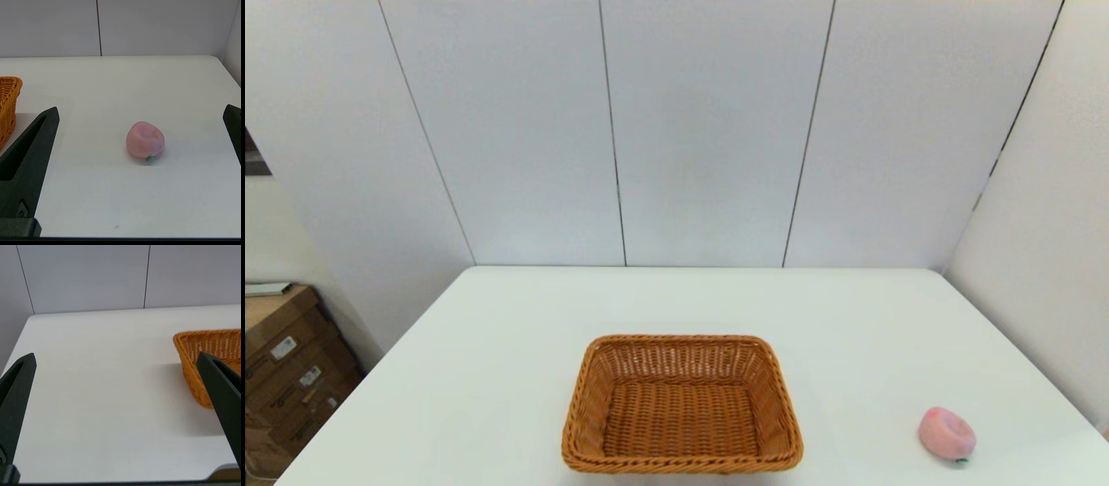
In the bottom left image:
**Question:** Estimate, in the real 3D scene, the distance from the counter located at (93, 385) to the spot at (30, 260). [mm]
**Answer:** 467 mm

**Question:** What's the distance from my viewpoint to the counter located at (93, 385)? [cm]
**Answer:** 49.3 cm

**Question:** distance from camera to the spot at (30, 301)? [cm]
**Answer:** 74.4 cm

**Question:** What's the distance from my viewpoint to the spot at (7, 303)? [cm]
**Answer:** 73.9 cm

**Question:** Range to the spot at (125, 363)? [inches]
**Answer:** 22.0 in

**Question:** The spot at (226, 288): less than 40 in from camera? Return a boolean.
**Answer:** True

